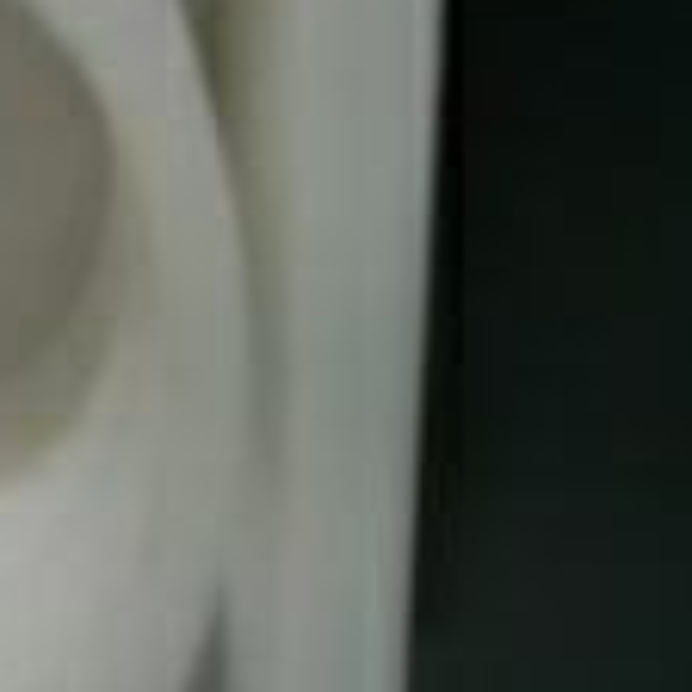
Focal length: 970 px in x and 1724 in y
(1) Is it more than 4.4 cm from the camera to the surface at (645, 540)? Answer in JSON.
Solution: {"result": true}
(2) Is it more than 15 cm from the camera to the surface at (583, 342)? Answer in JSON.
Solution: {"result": false}
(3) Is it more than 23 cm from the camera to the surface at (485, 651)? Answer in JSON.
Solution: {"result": false}
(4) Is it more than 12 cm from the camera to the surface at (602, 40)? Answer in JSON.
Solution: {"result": false}
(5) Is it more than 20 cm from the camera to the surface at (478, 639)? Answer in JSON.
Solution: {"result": false}
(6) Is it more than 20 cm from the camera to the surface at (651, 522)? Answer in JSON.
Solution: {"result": false}
